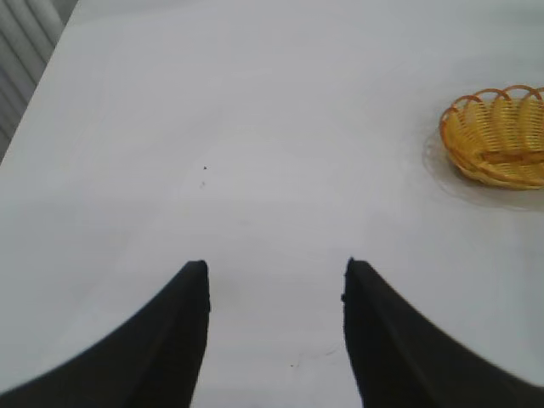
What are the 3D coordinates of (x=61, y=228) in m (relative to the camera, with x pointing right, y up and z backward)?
(-0.194, -0.032, -0.398)

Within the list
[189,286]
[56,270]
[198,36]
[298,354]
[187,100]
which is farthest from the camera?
[198,36]

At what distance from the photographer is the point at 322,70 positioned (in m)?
0.532

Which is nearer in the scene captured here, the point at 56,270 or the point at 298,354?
the point at 298,354

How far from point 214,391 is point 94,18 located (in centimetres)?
50.4

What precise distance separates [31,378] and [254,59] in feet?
1.320

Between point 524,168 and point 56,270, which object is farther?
point 524,168

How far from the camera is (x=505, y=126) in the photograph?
44.7 centimetres

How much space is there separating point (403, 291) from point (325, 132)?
0.189 meters

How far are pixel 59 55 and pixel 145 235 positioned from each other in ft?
0.974

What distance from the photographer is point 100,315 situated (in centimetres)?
35.1

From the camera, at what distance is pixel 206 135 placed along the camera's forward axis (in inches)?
18.37

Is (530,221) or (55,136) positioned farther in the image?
(55,136)

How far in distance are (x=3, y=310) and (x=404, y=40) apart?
0.526 meters

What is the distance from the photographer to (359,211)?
0.413m

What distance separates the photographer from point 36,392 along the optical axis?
0.208ft

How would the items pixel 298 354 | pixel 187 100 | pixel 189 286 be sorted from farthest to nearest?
pixel 187 100
pixel 298 354
pixel 189 286

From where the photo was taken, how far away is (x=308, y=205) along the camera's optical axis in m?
0.416

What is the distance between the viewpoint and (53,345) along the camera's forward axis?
33.7 cm

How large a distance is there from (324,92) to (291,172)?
126 millimetres

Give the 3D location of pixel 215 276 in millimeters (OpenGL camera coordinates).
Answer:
(-52, -71, -372)

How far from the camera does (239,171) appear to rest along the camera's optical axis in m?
0.438

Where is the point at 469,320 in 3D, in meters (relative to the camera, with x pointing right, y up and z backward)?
(0.153, -0.102, -0.351)
